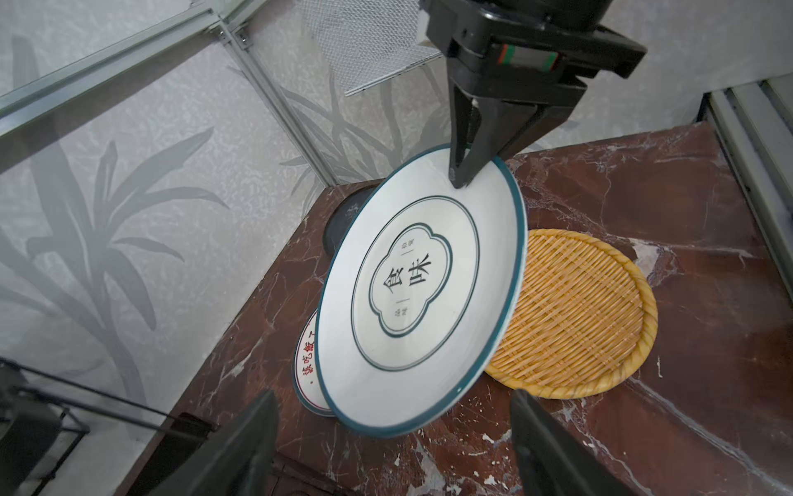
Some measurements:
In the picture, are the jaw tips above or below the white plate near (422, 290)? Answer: below
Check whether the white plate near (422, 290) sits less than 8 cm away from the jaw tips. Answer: nope
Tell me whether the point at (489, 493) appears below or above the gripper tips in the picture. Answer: below
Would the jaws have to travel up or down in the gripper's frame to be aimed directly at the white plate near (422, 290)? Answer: down
